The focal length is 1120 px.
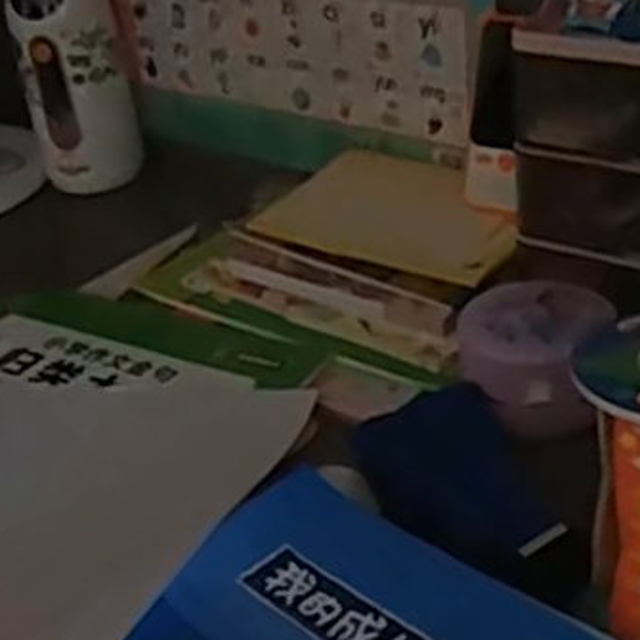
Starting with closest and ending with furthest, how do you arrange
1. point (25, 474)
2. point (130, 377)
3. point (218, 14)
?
point (25, 474) < point (130, 377) < point (218, 14)

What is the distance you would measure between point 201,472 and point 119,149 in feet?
1.479

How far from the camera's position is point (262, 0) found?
34.22 inches

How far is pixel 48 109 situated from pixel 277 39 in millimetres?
233

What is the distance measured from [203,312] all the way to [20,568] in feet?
0.777

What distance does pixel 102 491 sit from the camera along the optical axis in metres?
0.628

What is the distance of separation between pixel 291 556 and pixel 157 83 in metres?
0.645

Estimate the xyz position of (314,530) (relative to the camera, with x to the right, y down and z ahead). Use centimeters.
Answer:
(-0.3, 9.6, 51.0)

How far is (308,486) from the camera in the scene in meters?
0.533

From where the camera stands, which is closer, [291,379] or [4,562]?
[4,562]

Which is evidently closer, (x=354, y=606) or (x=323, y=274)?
(x=354, y=606)

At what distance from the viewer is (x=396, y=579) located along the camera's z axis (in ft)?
1.654

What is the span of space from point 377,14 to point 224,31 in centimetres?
16.8

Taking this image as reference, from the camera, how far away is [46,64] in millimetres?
957

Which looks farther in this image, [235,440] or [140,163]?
[140,163]

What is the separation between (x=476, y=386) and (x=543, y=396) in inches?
1.55

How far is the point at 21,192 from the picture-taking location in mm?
998

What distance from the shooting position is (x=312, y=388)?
662 millimetres

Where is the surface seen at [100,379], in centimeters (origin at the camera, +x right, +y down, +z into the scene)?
(-13.4, 3.6, 68.5)

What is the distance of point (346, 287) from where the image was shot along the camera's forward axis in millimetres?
715

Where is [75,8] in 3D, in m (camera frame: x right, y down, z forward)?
(-0.203, -0.258, 0.949)

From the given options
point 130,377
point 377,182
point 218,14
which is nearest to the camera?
point 130,377

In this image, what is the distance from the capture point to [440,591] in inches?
19.83
